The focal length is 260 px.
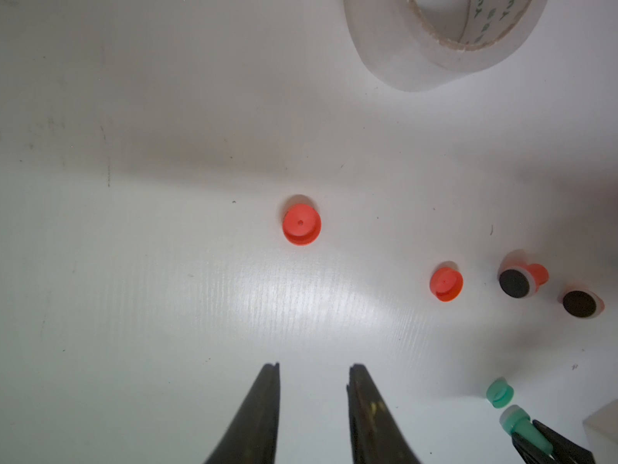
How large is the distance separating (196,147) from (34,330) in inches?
5.76

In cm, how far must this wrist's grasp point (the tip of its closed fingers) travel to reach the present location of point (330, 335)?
11.6

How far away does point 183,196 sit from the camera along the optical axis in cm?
16.1

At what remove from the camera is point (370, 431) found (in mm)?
64

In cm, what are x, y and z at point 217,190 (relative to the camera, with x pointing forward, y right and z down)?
(16.4, -5.7, -2.4)

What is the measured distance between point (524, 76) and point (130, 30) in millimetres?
255

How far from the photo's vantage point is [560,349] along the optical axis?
27.0 cm

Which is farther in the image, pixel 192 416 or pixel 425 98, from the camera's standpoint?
pixel 192 416

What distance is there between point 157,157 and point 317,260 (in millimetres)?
117

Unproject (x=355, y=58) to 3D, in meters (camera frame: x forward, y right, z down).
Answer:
(0.160, 0.029, -0.101)

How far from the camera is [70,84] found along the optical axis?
0.137m

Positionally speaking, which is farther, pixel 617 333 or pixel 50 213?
pixel 617 333

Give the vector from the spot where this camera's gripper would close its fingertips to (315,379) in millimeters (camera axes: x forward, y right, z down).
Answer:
(120, 3, 64)

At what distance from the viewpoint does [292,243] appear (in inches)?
7.16

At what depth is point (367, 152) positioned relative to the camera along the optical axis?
17.6 cm

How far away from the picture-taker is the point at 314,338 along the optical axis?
0.205 metres

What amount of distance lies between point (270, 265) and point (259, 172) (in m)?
0.060

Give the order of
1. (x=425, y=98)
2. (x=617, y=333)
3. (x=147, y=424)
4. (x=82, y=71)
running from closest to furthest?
(x=82, y=71), (x=425, y=98), (x=147, y=424), (x=617, y=333)

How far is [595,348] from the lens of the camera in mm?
282

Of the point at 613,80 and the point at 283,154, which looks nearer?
the point at 283,154

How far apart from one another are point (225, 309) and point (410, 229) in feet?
0.484

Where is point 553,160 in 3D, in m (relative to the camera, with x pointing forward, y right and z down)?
(0.207, 0.201, -0.055)

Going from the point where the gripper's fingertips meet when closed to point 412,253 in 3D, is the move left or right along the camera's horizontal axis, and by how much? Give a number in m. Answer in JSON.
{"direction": "right", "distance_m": 0.080}

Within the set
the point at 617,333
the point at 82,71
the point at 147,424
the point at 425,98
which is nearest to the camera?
the point at 82,71

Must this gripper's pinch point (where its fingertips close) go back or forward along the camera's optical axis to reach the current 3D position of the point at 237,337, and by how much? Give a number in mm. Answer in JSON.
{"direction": "forward", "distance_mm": 96}

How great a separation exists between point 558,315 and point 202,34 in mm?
378

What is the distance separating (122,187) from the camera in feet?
0.503
